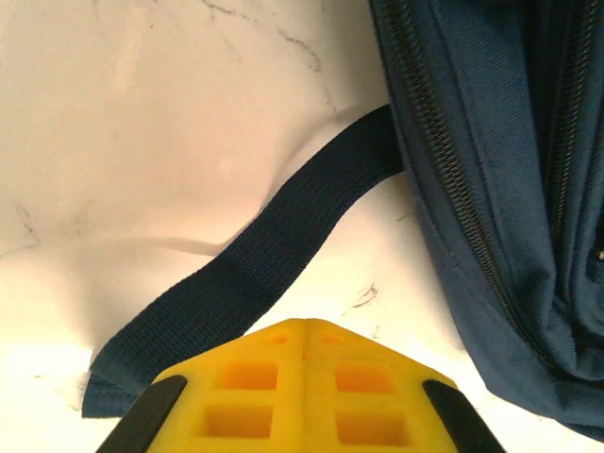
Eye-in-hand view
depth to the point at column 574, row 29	4.0 in
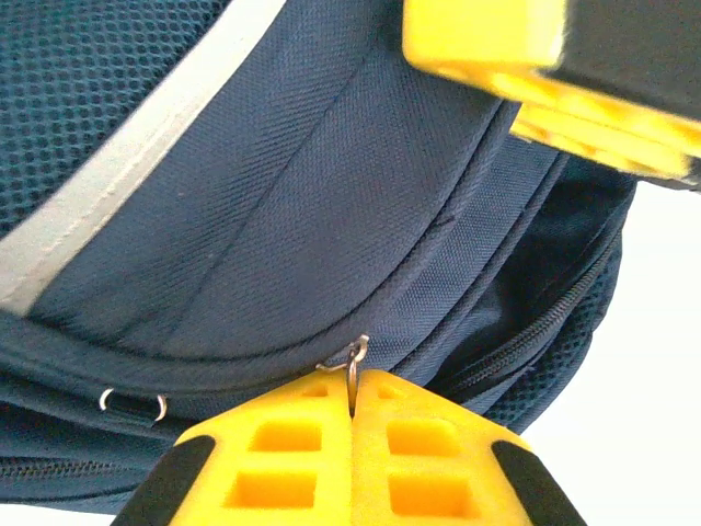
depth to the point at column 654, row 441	10.4 in
